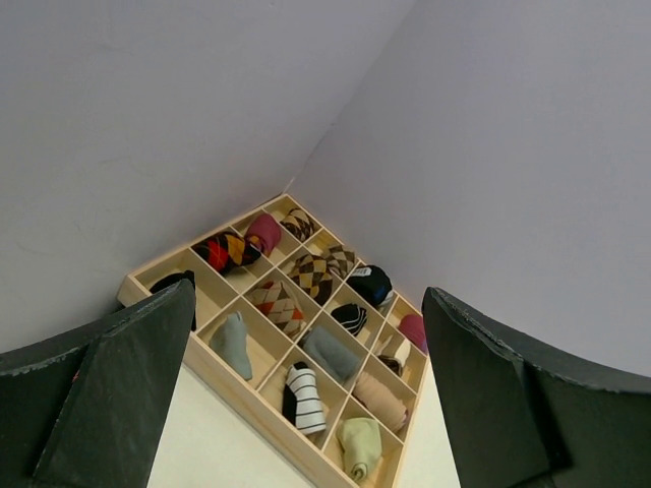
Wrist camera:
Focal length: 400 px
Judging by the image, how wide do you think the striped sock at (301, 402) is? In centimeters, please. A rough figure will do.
The striped sock at (301, 402): about 5 centimeters.

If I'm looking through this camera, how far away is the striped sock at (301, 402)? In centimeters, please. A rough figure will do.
Somewhere near 53 centimeters.

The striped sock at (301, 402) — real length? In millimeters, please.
95 millimeters, roughly.

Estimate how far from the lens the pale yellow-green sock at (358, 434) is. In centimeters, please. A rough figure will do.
It's 55 centimeters away.

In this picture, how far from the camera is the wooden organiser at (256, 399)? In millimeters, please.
That's 494 millimeters.

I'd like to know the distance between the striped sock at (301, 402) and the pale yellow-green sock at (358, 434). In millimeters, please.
Around 96 millimeters.

